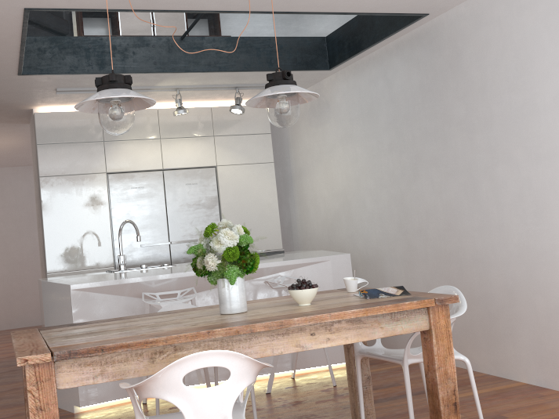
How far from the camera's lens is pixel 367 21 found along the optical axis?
5609mm

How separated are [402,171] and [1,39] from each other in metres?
3.13

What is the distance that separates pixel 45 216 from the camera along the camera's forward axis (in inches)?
253

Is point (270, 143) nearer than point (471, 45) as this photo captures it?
No

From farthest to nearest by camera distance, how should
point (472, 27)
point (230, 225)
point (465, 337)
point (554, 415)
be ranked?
1. point (465, 337)
2. point (472, 27)
3. point (554, 415)
4. point (230, 225)

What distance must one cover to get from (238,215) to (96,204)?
1.46m

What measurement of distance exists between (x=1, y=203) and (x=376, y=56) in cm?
709

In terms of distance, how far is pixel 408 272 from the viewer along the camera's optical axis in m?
5.63

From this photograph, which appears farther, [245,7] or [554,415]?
[245,7]

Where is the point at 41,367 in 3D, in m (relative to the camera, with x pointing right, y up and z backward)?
(-0.87, -0.58, -2.53)

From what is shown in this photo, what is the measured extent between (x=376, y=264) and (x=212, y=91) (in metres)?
2.27

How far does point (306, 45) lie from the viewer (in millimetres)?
6206

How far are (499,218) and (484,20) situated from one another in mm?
1283

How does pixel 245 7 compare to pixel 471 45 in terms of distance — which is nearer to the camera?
pixel 245 7

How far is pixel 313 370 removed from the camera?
5397 millimetres

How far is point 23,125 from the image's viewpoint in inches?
290

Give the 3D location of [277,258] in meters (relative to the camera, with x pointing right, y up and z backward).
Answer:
(-0.01, -0.38, -5.43)

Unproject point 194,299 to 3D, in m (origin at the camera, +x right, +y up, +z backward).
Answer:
(-0.58, -0.61, -4.70)

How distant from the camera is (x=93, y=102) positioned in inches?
126

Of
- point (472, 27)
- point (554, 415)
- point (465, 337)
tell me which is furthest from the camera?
point (465, 337)

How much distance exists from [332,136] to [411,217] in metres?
1.44

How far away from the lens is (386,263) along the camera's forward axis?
592cm

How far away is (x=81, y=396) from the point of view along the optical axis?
4.62 meters
